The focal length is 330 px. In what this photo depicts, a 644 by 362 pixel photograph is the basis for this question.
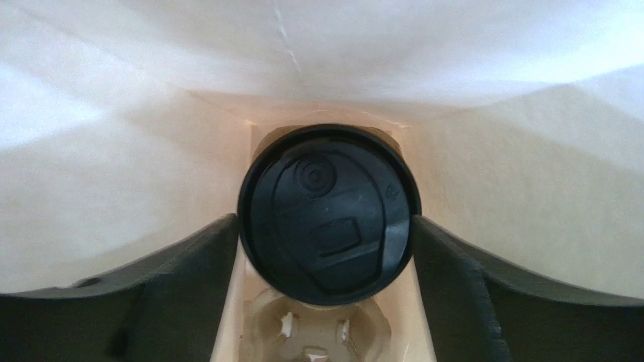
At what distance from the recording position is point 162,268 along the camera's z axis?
0.084 m

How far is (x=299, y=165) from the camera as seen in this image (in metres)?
0.145

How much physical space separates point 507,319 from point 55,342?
0.086 m

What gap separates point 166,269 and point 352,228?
82 millimetres

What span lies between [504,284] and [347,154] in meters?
0.084

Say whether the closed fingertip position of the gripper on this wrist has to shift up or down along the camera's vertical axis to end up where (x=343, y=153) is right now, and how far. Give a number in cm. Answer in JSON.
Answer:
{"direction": "up", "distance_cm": 3.2}

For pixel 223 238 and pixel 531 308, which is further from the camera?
pixel 223 238

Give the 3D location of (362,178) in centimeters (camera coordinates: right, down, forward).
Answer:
(1.6, -0.2, 14.5)

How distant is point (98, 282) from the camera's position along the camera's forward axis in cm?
7.5

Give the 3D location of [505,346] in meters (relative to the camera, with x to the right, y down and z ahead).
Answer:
(0.040, 0.036, 0.072)

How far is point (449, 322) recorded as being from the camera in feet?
0.342

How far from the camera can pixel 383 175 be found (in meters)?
0.144

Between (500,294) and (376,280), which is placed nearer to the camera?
(500,294)

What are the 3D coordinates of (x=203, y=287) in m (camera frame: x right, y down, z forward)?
(-0.041, 0.034, 0.107)

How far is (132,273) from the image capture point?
8.2cm

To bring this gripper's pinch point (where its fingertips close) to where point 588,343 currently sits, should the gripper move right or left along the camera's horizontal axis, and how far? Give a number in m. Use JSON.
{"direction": "right", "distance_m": 0.043}

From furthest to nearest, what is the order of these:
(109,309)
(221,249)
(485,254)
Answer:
(221,249) > (485,254) > (109,309)

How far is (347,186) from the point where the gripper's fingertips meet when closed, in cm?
2.1

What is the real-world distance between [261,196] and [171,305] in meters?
0.067

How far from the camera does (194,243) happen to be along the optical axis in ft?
0.348

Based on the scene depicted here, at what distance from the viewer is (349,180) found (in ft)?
0.476

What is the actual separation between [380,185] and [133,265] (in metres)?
0.097

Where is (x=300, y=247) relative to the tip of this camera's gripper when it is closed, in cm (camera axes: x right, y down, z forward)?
(-1.1, 1.0, -0.1)

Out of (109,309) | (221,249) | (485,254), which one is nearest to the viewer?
(109,309)

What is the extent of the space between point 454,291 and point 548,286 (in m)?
0.030

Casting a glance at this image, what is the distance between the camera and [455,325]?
100 millimetres
